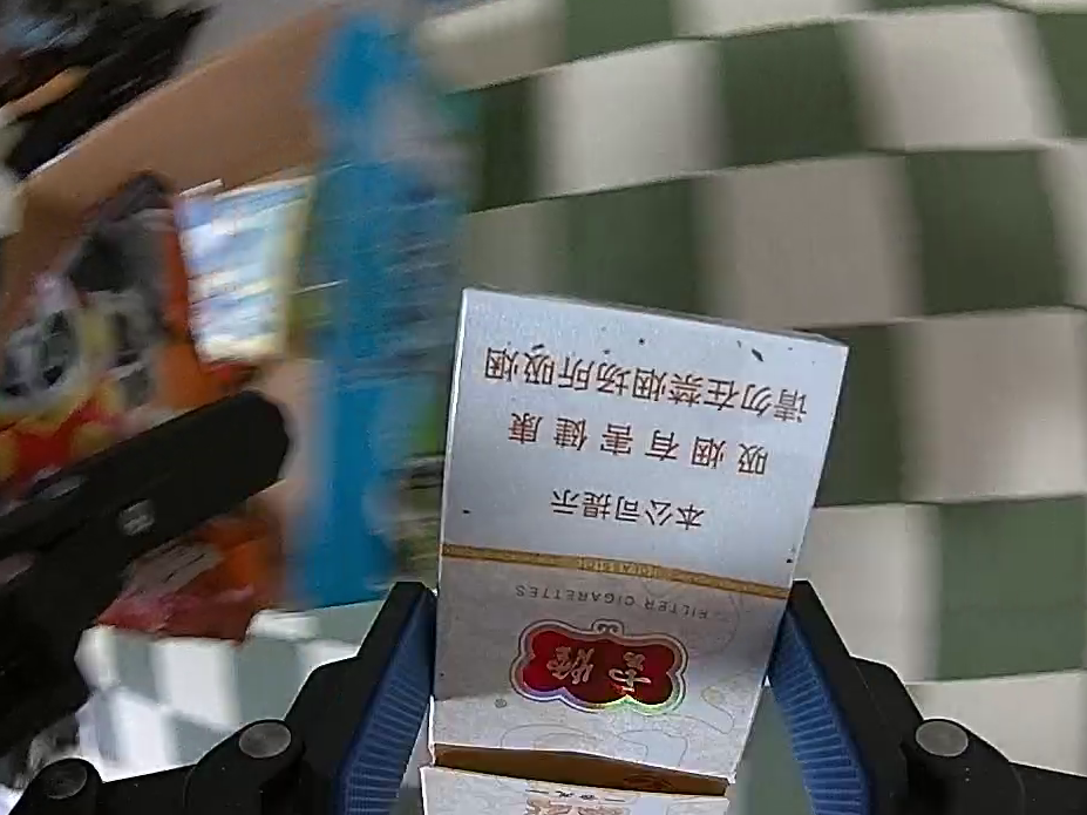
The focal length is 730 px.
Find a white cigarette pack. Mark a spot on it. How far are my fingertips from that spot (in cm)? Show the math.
Where the fingertips would meet: at (604, 611), depth ≈ 12.9 cm
White cigarette pack: at (630, 543), depth ≈ 10.9 cm
Forward = object depth - fingertip depth = 10.9 - 12.9 = -2.0 cm
Right of the fingertips ≈ 0.4 cm
Down from the fingertips ≈ -1.6 cm
Total distance = √(forward² + right² + down²) = √((-2.0)² + 0.4² + (-1.6)²) = 2.6 cm
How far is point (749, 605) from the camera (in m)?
0.112
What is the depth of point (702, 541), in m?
0.109
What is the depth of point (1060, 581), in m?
0.263
